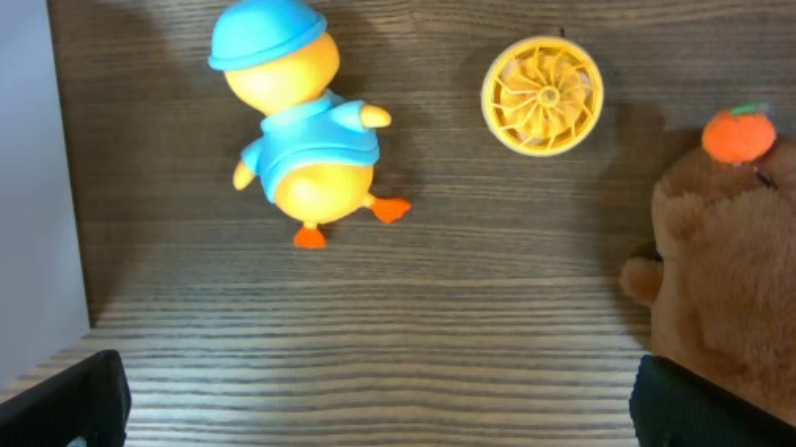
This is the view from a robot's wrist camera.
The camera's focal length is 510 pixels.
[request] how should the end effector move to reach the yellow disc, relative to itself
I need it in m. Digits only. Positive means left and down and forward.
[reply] [-0.068, -0.019, +0.145]
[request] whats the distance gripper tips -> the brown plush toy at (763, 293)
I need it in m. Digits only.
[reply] 0.156
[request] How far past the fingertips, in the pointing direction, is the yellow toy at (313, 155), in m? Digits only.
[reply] 0.127
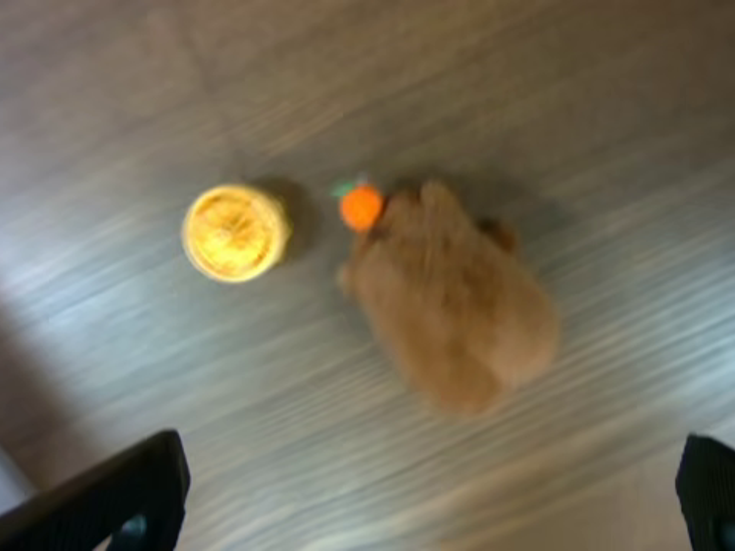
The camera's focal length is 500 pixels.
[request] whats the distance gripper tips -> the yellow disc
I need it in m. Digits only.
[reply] 0.209
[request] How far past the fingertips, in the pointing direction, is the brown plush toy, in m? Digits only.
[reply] 0.115
